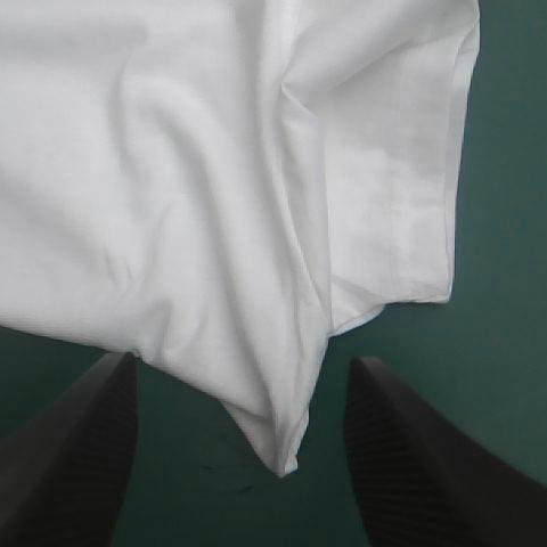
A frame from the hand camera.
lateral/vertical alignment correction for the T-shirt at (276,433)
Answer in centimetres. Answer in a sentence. The lateral and vertical move bringing the gripper in line with the T-shirt at (276,433) is 1.6 cm right and 8.3 cm down.
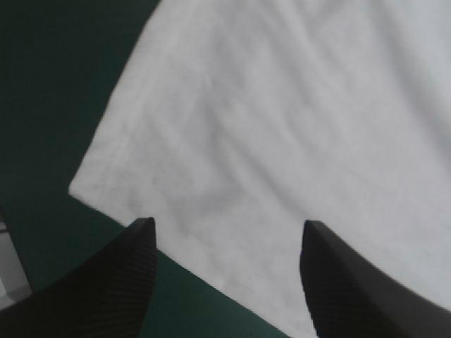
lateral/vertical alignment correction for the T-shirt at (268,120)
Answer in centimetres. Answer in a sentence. The lateral and vertical move bringing the gripper in line with the T-shirt at (268,120) is 2.7 cm right and 1.3 cm up.
